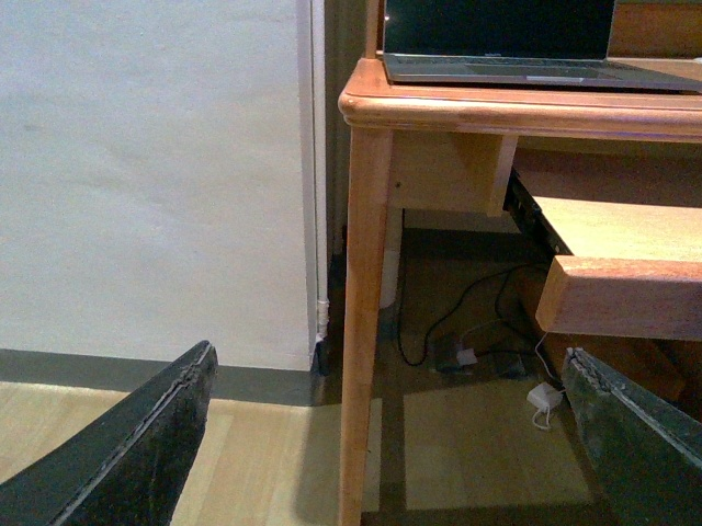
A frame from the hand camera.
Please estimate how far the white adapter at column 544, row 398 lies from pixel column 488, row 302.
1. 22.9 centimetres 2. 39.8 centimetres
2
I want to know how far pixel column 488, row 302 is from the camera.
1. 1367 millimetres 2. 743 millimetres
1
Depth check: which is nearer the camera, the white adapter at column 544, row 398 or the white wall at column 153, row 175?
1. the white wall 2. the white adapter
1
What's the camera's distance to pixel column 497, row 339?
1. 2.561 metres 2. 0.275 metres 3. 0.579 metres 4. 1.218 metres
4
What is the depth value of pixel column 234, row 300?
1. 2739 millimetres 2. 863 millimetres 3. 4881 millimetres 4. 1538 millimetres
2
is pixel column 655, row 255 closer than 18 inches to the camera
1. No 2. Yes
2
